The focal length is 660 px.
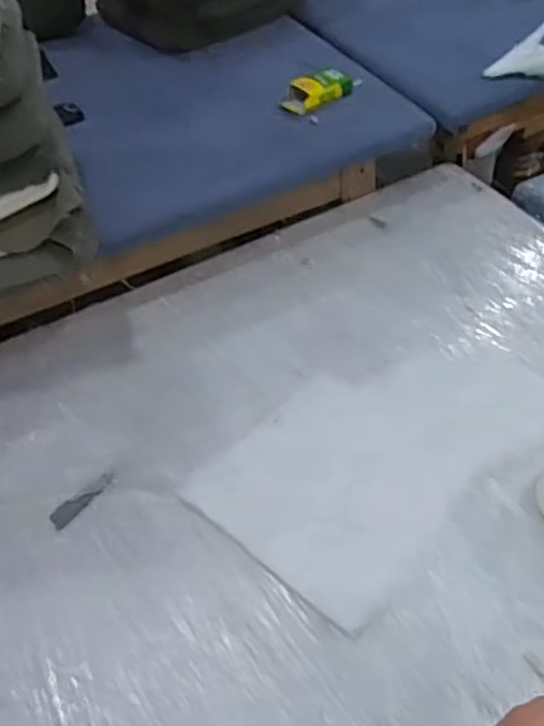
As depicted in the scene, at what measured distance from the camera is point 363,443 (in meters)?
1.011

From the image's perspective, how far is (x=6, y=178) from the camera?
1125 millimetres

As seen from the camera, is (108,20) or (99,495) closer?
(99,495)

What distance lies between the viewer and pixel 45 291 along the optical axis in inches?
52.60

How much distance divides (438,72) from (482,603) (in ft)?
4.071

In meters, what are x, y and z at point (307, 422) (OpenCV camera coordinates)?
(0.057, 0.097, 1.045)

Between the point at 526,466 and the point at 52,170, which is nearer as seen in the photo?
the point at 526,466

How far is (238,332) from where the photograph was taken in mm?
1240

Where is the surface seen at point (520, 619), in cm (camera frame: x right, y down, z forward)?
(32.5, 33.3, 80.2)

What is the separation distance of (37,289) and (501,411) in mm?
883

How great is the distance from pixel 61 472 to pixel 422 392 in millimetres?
583

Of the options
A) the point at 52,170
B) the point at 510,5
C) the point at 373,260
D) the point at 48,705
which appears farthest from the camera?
the point at 510,5

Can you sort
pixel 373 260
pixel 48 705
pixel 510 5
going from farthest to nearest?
pixel 510 5 > pixel 373 260 > pixel 48 705

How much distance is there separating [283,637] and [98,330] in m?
0.722

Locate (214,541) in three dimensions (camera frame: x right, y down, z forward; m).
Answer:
(-0.082, 0.256, 0.926)

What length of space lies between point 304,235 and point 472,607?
2.839ft

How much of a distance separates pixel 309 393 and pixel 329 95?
0.735 meters

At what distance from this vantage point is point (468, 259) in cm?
128.8

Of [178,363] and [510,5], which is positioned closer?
[178,363]

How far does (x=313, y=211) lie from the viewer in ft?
4.874

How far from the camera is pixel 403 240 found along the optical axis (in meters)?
1.359

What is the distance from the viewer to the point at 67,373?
1.208 meters

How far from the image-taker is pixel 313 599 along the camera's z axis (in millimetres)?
845
